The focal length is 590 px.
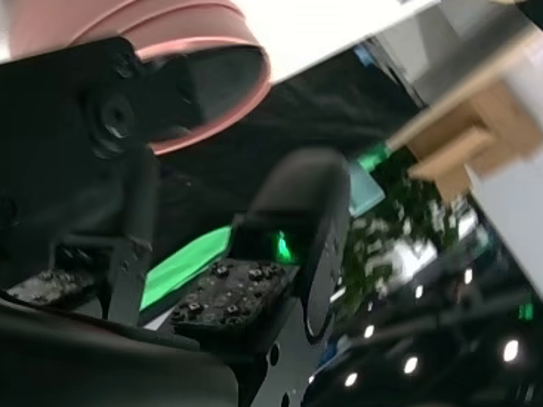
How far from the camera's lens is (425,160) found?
2.197m

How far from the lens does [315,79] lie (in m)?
1.105

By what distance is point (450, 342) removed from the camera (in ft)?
15.374

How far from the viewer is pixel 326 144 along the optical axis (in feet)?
3.557

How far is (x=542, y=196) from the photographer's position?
2.209 meters

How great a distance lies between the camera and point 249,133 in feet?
3.355

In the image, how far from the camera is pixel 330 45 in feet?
2.424

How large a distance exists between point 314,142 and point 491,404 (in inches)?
133.38

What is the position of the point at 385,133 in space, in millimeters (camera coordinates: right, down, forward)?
(219, -134, 1138)

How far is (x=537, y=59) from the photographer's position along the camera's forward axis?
203.3 centimetres

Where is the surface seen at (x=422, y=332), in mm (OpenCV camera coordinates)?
(1224, 1050, 4772)

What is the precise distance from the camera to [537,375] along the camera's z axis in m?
3.770

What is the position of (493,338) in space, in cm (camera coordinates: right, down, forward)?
(169.5, 103.2, 449.1)

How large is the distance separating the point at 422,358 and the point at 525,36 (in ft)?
11.368
